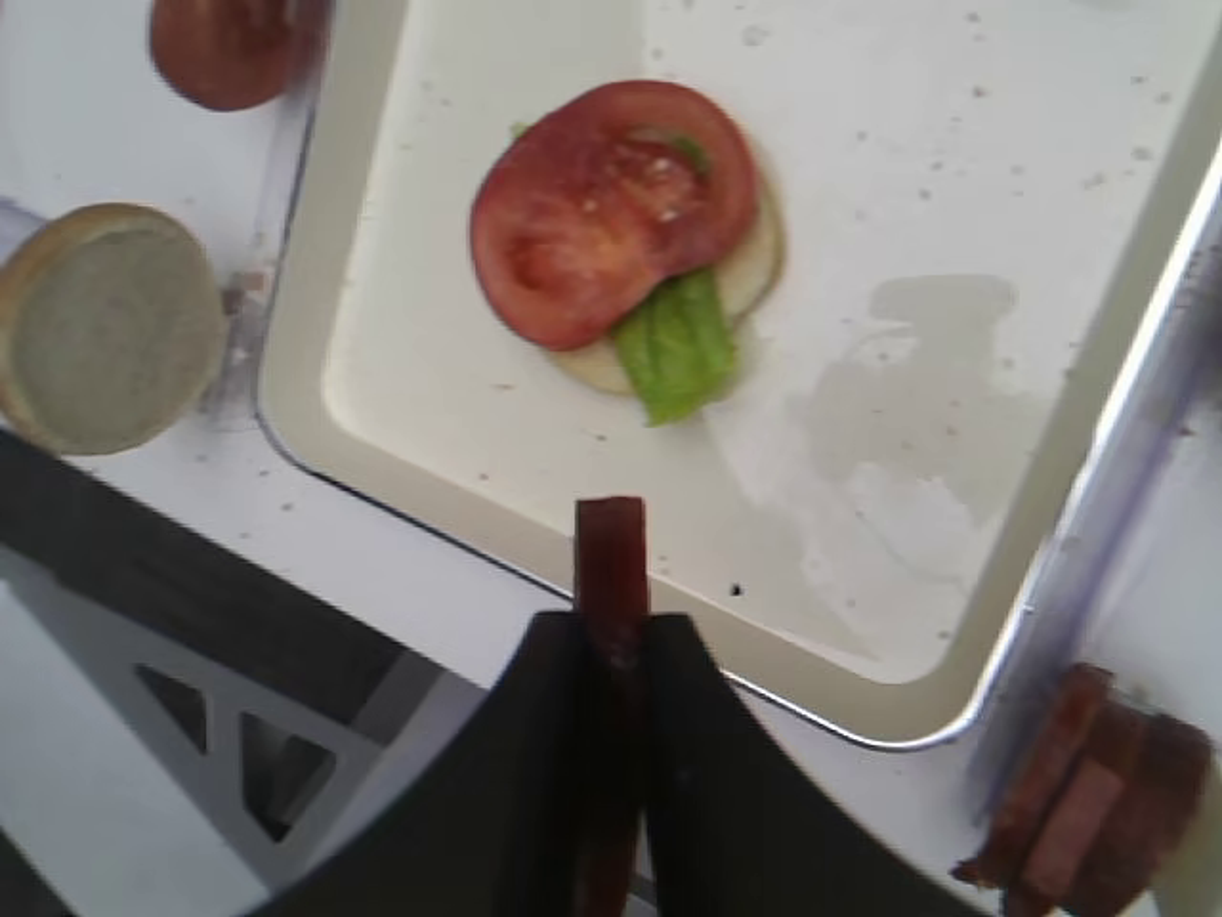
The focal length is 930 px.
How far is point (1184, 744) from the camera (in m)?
0.226
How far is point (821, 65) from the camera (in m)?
0.273
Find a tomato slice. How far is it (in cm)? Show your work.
Position in the image: (625, 191)
Endpoints: (482, 284), (732, 122)
Span in pixels = √((732 - 482)² + (284 - 122)²) = 298 px
Physical span ≈ 8.8 cm
Depth = focal length × physical span / span in pixels = 930 × 8.8 / 298 = 27.5 cm
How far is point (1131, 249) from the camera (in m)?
0.252
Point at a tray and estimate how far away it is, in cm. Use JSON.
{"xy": [854, 514], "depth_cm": 28.8}
